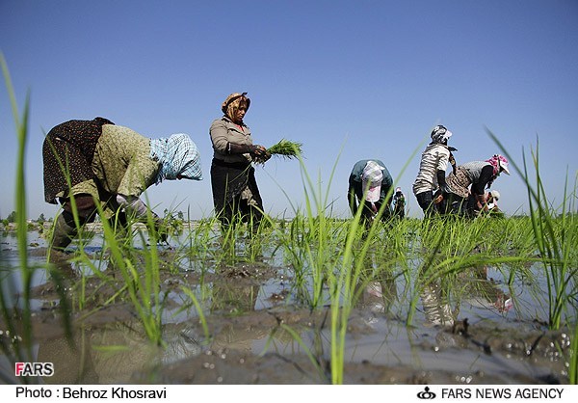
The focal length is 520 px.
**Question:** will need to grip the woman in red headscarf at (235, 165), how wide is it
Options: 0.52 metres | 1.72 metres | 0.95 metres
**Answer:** 0.52 metres

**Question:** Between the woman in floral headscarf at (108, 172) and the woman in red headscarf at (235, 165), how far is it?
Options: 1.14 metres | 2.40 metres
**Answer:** 1.14 metres

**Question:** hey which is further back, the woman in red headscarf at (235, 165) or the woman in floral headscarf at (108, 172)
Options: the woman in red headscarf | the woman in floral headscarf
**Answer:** the woman in red headscarf

